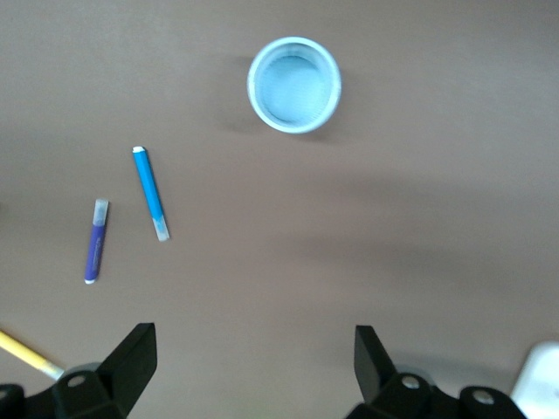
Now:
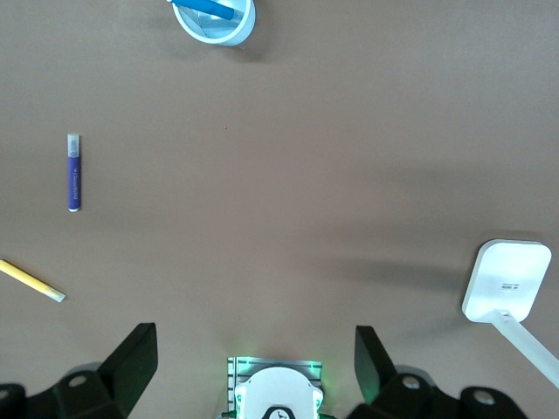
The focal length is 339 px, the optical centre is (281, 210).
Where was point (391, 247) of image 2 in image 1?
[438, 341]
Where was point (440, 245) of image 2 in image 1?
[490, 343]
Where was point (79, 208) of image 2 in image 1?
[95, 279]
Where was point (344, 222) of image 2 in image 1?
[392, 313]
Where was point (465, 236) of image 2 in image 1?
[518, 334]
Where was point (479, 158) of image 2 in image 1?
[542, 257]
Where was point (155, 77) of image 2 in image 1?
[205, 148]
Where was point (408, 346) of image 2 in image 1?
out of view
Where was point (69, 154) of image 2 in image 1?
[94, 222]
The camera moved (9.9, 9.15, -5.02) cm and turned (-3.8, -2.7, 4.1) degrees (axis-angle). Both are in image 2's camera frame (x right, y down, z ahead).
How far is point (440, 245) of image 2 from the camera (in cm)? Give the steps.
In image 1: (490, 343)
Lens distortion: small
Corrected for the turn = (490, 343) rotated by (3.8, 2.7, -4.1) degrees = (516, 306)
Parallax in x = 516 - 440 = 76 px
Pixels from centre = 516 - 281 = 235 px
Depth = (focal length · move right - pixels from centre · move ahead) / parallax = (339 · 9.9 - 235 · (-5.02)) / 76 = (3356.1 - (-1179.7)) / 76 = 4535.8 / 76 = 59.7 cm
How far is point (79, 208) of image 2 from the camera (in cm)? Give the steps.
In image 1: (95, 279)
Lens distortion: small
Corrected for the turn = (95, 279) rotated by (3.8, 2.7, -4.1) degrees = (122, 267)
Parallax in y = 267 - 208 = 59 px
Pixels from centre = 267 - 210 = 57 px
Depth = (focal length · move down - pixels from centre · move ahead) / parallax = (339 · 9.15 - 57 · (-5.02)) / 59 = (3101.85 - (-286.14)) / 59 = 3387.99 / 59 = 57.4 cm
